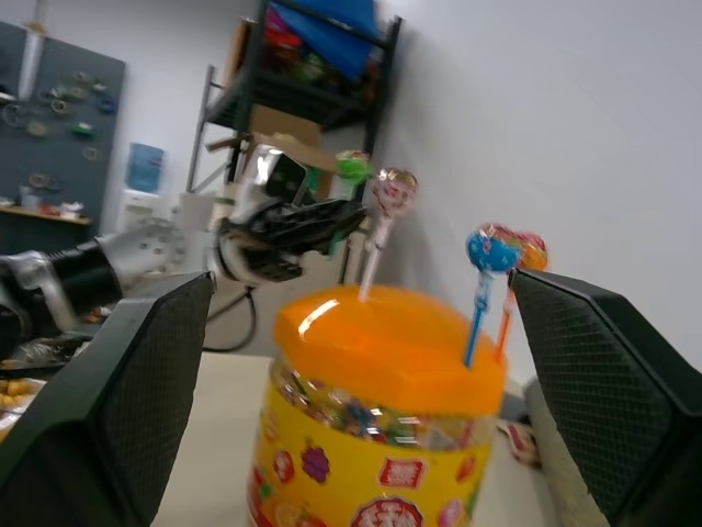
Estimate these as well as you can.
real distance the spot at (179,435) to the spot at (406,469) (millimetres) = 175
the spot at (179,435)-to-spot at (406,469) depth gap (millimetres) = 145
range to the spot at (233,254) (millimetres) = 360
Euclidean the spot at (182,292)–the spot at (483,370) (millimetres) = 194
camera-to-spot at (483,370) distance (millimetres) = 236
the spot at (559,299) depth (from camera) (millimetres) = 81
